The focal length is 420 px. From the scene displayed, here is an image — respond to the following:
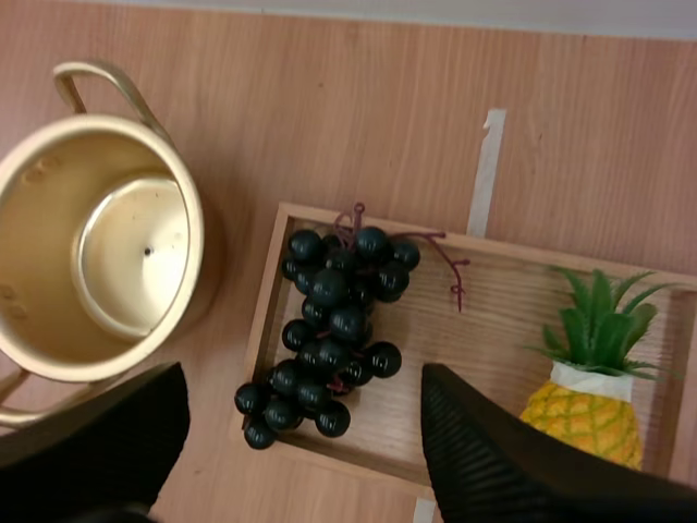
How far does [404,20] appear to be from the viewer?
30.5 centimetres

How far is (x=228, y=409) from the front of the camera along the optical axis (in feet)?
1.006

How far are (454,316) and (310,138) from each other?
0.164 metres

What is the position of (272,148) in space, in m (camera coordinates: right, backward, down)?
(-0.059, -0.318, -0.088)

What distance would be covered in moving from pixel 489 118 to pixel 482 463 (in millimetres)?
263

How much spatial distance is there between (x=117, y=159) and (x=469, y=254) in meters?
0.260

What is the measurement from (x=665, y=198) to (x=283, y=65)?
27.9 centimetres

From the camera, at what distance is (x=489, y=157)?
28.5 cm

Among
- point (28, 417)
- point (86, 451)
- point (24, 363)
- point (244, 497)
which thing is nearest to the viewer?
point (86, 451)

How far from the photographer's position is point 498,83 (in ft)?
0.946

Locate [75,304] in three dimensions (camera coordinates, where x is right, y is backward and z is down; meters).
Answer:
(-0.212, -0.321, 0.030)

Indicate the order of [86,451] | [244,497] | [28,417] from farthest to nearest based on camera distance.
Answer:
[244,497] → [28,417] → [86,451]

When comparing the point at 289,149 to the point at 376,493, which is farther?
the point at 289,149

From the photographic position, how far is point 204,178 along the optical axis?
1.073 ft

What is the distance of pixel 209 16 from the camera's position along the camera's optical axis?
338mm

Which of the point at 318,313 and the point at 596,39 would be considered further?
the point at 596,39

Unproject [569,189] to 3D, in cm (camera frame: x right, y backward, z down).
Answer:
(14.2, -27.3, -5.0)

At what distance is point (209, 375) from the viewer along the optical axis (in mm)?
312

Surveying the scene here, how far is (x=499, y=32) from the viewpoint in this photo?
0.956 ft

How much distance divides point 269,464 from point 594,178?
0.961 ft

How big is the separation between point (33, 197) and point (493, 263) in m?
0.315

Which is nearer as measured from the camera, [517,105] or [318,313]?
[318,313]

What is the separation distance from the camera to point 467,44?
0.968ft
